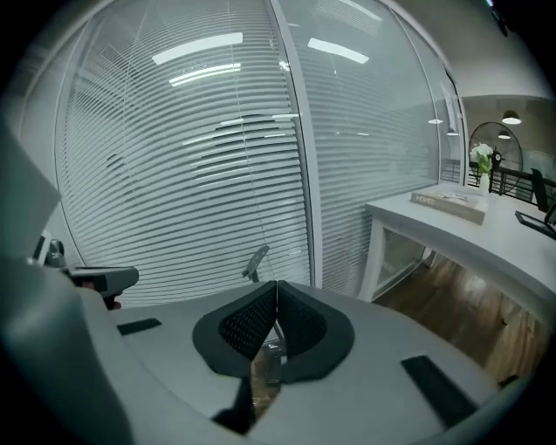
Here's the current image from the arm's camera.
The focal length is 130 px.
which one closer to camera, the surface at column 389, row 224 or the surface at column 239, row 336?
Answer:
The surface at column 239, row 336.
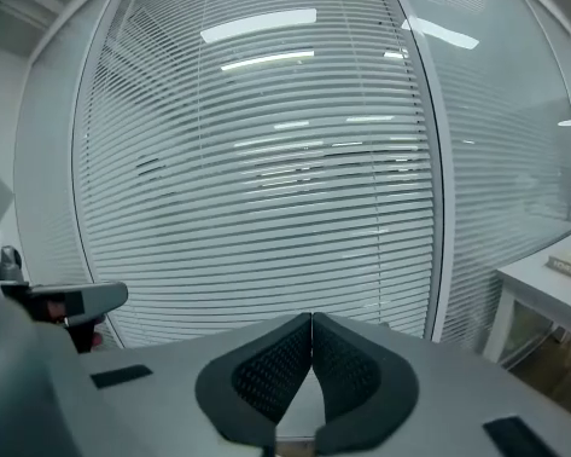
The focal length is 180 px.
which one closer to camera, the surface at column 203, row 250 or the surface at column 334, row 191?
Answer:
The surface at column 334, row 191.
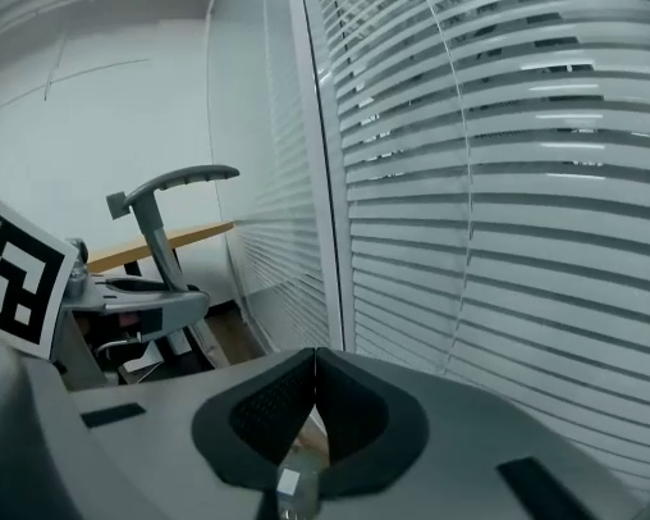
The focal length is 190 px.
which one closer to camera, the surface at column 346, row 420 or the surface at column 228, row 327?
Answer:
The surface at column 346, row 420.
